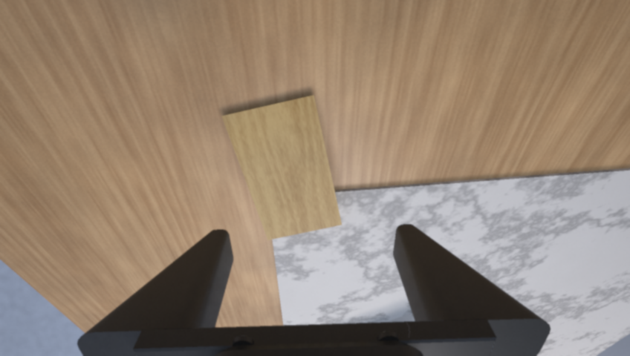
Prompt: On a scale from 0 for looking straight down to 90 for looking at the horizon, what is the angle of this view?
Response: 44 degrees

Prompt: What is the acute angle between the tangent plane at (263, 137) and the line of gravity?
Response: 77 degrees

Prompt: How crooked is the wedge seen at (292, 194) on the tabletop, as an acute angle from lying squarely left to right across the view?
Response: 79 degrees

